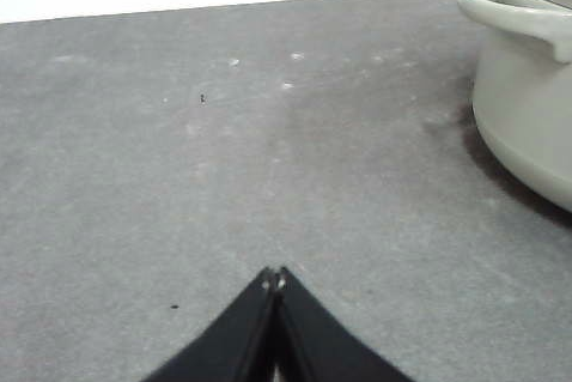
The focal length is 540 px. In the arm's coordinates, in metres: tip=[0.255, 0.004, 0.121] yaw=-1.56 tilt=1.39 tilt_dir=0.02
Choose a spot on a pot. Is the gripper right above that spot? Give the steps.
Pot: at (571, 67)
Where the gripper would land: below the picture
Error right in the picture ≈ 0.144 m
Error up in the picture ≈ 0.154 m
Picture right, in the arm's axes = (cos(yaw), sin(yaw)) = (cos(-1.56), sin(-1.56)) = (0.011, -1.000)
Picture up, in the arm's axes = (-sin(yaw), cos(yaw)) = (1.000, 0.011)
Move = error right · picture right + error up · picture up = 0.144 · (0.011, -1.000) + 0.154 · (1.000, 0.011) = (0.156, -0.142) m
Goal = tip + move = (0.255, 0.004) + (0.156, -0.142) = (0.411, -0.138) m
Distance to move = √(0.156² + (-0.142)²) = 0.211 m
Lined up (within 0.02 m)? 0.211 ≥ 0.02, so no
